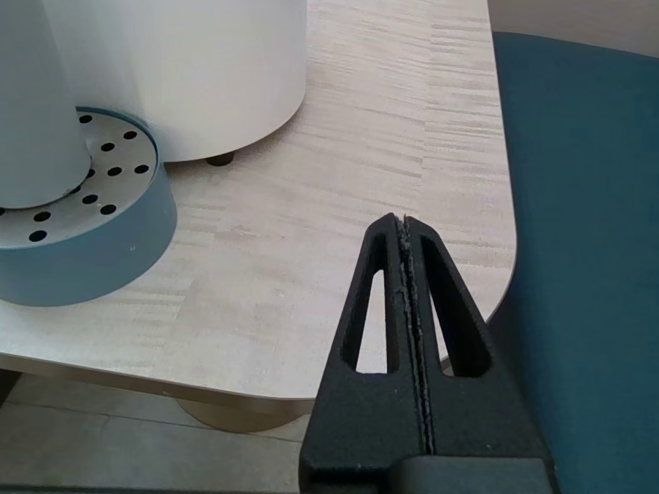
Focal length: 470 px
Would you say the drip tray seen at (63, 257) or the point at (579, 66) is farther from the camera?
point at (579, 66)

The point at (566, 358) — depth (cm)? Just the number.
58.8

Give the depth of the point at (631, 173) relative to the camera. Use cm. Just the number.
83.7

